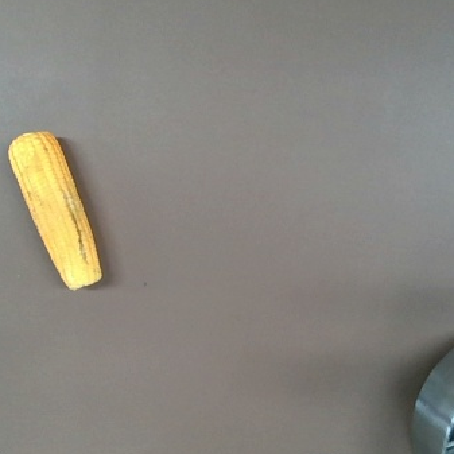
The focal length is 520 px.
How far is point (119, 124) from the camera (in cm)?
51.0
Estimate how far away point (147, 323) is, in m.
0.554
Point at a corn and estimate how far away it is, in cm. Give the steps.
Position in the image: (38, 162)
Edge pixels: (27, 133), (85, 284)
Span in pixels = sqrt((85 - 27)**2 + (284 - 133)**2) = 162 px
Real span ~ 15.0 cm
Depth = focal length * real span / span in pixels = 520 * 15.0 / 162 = 48.1 cm
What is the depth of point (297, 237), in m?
0.530
